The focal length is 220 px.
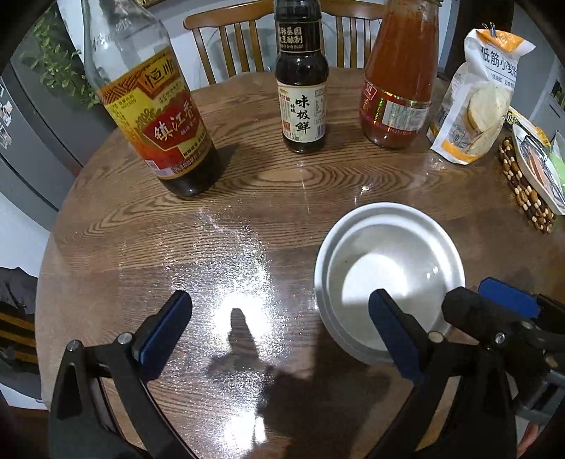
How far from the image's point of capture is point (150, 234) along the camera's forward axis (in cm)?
18.6

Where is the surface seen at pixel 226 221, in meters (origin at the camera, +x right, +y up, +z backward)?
(-0.049, 0.008, -0.183)

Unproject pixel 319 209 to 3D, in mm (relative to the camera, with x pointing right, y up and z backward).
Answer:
(30, 18, -180)

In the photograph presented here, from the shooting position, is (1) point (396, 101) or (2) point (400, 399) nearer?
(2) point (400, 399)

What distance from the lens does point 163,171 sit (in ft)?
0.503

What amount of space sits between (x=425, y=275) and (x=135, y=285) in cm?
23.3

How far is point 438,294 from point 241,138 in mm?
237

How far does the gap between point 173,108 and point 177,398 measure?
0.217m

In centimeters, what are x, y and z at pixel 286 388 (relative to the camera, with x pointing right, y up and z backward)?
(0.2, -11.0, -12.2)

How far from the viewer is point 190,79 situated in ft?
2.881

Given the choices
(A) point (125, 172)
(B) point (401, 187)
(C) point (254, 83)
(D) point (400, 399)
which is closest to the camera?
(D) point (400, 399)

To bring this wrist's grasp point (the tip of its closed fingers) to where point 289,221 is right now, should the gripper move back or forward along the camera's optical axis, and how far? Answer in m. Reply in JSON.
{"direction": "forward", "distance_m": 0.047}

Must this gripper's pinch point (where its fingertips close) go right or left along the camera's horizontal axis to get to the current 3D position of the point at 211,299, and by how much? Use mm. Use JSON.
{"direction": "left", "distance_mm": 55}

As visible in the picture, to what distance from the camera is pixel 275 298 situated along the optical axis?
0.151 meters

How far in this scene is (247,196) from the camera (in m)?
0.192

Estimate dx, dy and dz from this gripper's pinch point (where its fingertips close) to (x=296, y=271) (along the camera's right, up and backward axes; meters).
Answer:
(0.010, 0.004, -0.028)

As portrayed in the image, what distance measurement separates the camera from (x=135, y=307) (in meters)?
0.154

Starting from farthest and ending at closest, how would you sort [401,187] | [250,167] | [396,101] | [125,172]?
[125,172], [250,167], [401,187], [396,101]

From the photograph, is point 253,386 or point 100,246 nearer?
point 253,386

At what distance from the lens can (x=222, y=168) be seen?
21.0cm

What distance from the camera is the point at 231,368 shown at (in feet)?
0.428

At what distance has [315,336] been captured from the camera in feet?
0.449

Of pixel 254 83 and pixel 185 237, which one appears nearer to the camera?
pixel 185 237

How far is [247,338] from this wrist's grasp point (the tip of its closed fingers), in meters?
0.050

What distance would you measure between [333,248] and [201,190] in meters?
0.144

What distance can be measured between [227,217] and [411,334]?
0.533 feet

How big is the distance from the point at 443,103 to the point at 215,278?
0.299m
